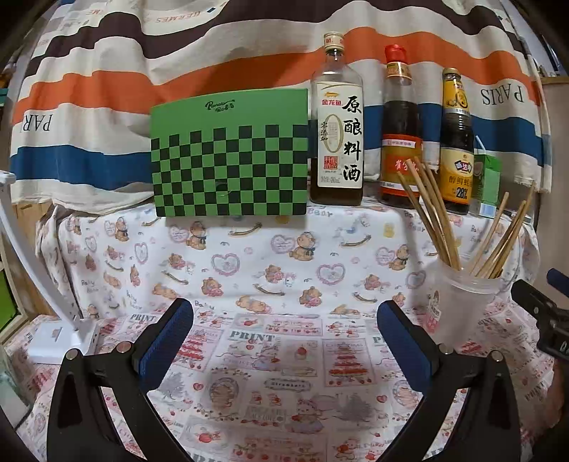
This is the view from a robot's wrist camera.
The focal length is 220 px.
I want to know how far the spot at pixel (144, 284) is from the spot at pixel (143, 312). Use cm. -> Estimated: 4.8 cm.
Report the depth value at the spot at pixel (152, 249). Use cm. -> It's about 25.9 cm away.
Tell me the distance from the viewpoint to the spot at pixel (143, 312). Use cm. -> Its depth is about 27.4 cm.
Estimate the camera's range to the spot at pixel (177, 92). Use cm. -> Depth: 24.0 cm.
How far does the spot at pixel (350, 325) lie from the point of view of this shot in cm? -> It's about 26.2 cm away.
